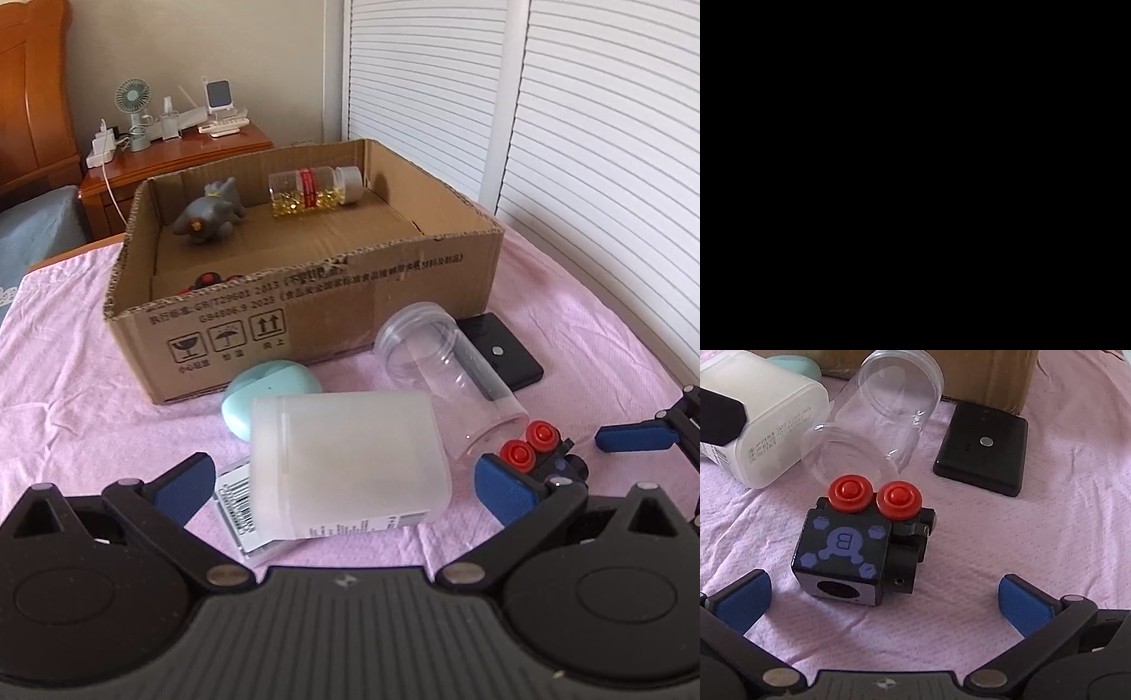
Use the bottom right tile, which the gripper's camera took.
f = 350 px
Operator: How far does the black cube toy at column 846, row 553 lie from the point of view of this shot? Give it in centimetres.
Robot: About 13.2 centimetres from the camera.
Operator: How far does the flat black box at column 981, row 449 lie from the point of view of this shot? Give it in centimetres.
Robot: Estimated at 20.1 centimetres.
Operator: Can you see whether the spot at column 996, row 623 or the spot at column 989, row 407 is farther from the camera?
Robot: It would be the spot at column 989, row 407.
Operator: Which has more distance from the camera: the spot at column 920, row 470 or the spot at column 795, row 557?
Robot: Farther: the spot at column 920, row 470
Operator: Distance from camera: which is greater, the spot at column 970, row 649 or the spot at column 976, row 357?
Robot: Probably the spot at column 976, row 357.
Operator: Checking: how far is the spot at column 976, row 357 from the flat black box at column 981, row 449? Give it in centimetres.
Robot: I'd say 6.0 centimetres.
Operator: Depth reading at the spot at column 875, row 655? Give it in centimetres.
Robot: About 13.6 centimetres from the camera.
